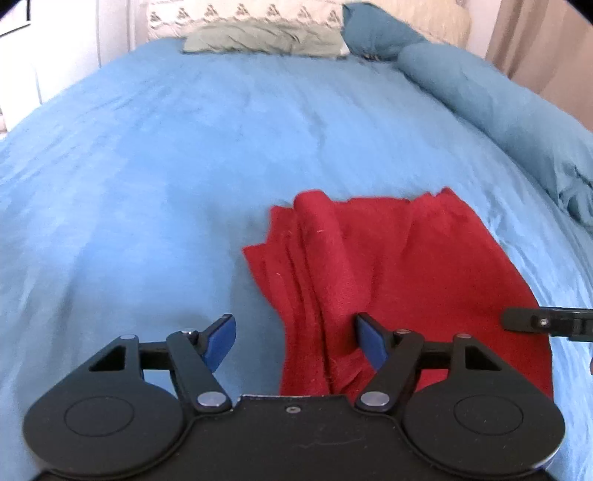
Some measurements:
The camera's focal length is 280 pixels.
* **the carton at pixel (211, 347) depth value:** Not found
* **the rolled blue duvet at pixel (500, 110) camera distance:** 457 mm
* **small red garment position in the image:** (400, 266)
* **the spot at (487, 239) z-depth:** 214 mm
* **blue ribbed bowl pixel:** Not visible
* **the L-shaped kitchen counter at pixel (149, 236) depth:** Not in view
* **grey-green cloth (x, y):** (259, 37)
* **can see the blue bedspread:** Yes
